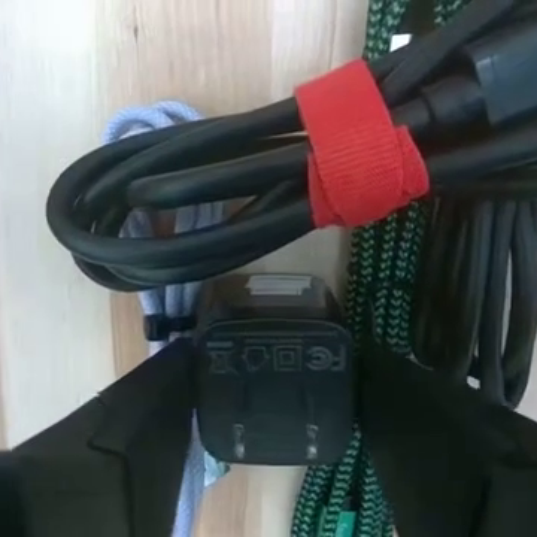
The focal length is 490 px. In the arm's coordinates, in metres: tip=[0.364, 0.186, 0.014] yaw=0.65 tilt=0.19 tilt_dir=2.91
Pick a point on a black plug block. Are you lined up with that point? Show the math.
Black plug block: at (275, 358)
Spot straight below the gripper: (275, 355)
Gap right in the picture ≈ 0.001 m
Gap up in the picture ≈ 0.006 m
Picture right, in the arm's axes = (cos(yaw), sin(yaw)) = (cos(0.65), sin(0.65)) = (0.796, 0.605)
Picture up, in the arm's axes = (-sin(yaw), cos(yaw)) = (-0.605, 0.796)
Move = gap right × picture right + gap up × picture up = 0.001 × (0.796, 0.605) + 0.006 × (-0.605, 0.796) = (-0.003, 0.005) m
Target = tip + move = (0.364, 0.186) + (-0.003, 0.005) = (0.361, 0.191) m
Distance to move = √((-0.003)² + 0.005²) = 0.006 m
Lined up (within 0.02 m)? 0.006 < 0.02, so yes
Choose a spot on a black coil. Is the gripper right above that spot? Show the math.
Black coil: at (242, 164)
Spot straight below the gripper: (275, 355)
Gap right in the picture ≈ -0.006 m
Gap up in the picture ≈ 0.042 m
Picture right, in the arm's axes = (cos(yaw), sin(yaw)) = (cos(0.65), sin(0.65)) = (0.796, 0.605)
Picture up, in the arm's axes = (-sin(yaw), cos(yaw)) = (-0.605, 0.796)
Move = gap right × picture right + gap up × picture up = -0.006 × (0.796, 0.605) + 0.042 × (-0.605, 0.796) = (-0.030, 0.030) m
Target = tip + move = (0.364, 0.186) + (-0.030, 0.030) = (0.334, 0.216) m
Distance to move = √((-0.030)² + 0.030²) = 0.042 m
Lined up (within 0.02 m)? 0.042 ≥ 0.02, so no
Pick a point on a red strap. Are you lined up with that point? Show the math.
Red strap: at (361, 127)
Spot straight below the gripper: (275, 355)
Gap right in the picture ≈ 0.014 m
Gap up in the picture ≈ 0.048 m
Picture right, in the arm's axes = (cos(yaw), sin(yaw)) = (cos(0.65), sin(0.65)) = (0.796, 0.605)
Picture up, in the arm's axes = (-sin(yaw), cos(yaw)) = (-0.605, 0.796)
Move = gap right × picture right + gap up × picture up = 0.014 × (0.796, 0.605) + 0.048 × (-0.605, 0.796) = (-0.018, 0.047) m
Target = tip + move = (0.364, 0.186) + (-0.018, 0.047) = (0.346, 0.233) m
Distance to move = √((-0.018)² + 0.047²) = 0.050 m
Lined up (within 0.02 m)? 0.050 ≥ 0.02, so no
